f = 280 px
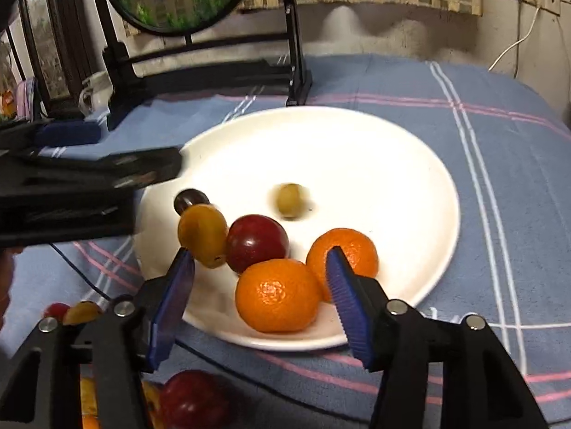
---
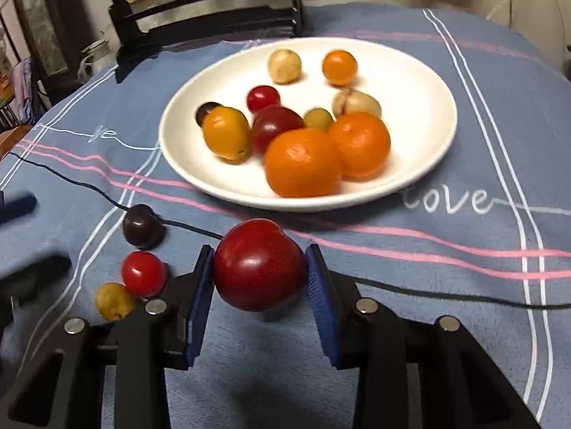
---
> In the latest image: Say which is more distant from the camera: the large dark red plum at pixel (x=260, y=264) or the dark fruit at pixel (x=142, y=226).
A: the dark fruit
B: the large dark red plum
A
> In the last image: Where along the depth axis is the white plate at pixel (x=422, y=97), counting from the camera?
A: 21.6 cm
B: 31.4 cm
A
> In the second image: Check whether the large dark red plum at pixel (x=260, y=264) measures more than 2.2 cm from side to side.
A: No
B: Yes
B
